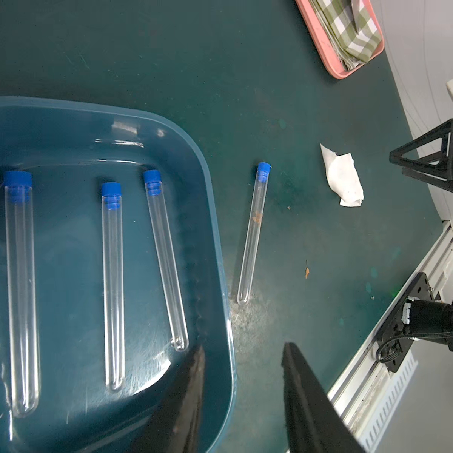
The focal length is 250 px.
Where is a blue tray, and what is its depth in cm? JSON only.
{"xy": [82, 145], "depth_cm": 20.3}
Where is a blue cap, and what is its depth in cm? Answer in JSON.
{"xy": [17, 178], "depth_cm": 18.0}
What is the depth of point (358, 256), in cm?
41.0
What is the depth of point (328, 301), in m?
0.361
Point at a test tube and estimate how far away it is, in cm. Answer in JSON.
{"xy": [263, 167], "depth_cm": 31.0}
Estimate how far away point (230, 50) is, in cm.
31.7
